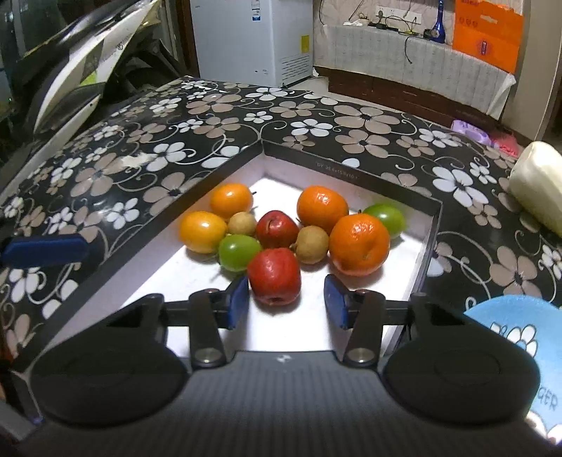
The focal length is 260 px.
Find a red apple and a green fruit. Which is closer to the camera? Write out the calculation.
Red apple: pixel (274, 272), depth: about 15.1 cm
Green fruit: pixel (237, 249), depth: about 17.2 cm
Depths: 15.1 < 17.2
Answer: red apple
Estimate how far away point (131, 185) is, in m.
0.28
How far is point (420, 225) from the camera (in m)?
0.19
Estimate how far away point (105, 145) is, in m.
0.36
